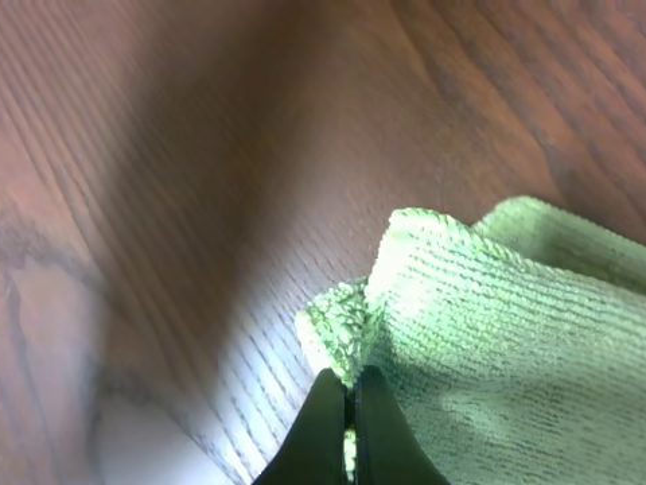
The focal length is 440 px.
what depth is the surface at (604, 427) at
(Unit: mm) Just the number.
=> 156
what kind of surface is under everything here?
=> A brown surface with visible wood grain, like a tabletop.
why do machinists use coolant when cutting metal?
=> It carries away heat and reduces friction, so the cutting tool lasts longer and the finish is better.
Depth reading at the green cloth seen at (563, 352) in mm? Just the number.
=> 149
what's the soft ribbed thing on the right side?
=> It's a folded cloth, like a microfiber towel.
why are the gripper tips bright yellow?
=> They aren't, they're black.
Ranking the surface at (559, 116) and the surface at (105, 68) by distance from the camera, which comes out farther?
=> surface at (105, 68)
